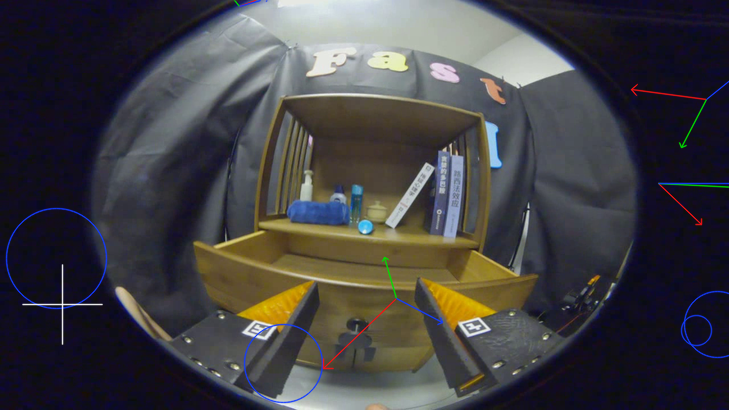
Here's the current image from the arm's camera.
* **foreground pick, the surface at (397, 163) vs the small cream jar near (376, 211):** the small cream jar near (376, 211)
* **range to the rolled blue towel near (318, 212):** 474 millimetres
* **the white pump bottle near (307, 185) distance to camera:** 616 millimetres
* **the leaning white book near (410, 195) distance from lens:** 538 millimetres
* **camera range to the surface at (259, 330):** 61 millimetres
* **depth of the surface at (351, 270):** 436 millimetres
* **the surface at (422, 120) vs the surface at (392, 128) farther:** the surface at (392, 128)
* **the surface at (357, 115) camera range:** 489 millimetres
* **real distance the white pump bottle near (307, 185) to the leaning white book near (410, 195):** 348 millimetres
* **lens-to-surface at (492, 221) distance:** 767 millimetres
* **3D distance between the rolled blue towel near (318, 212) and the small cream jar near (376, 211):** 200 millimetres
